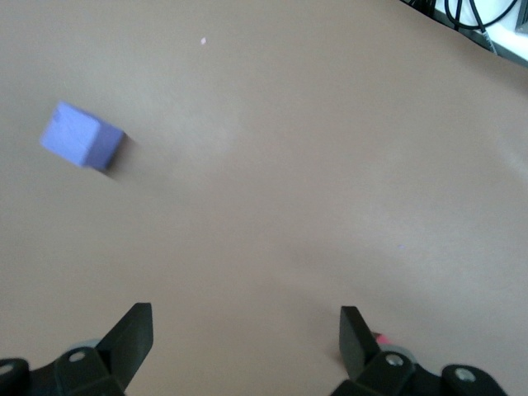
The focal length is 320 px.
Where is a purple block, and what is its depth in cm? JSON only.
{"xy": [76, 135], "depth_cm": 39.7}
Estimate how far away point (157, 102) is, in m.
0.452
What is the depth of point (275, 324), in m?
0.465
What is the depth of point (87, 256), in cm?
46.4
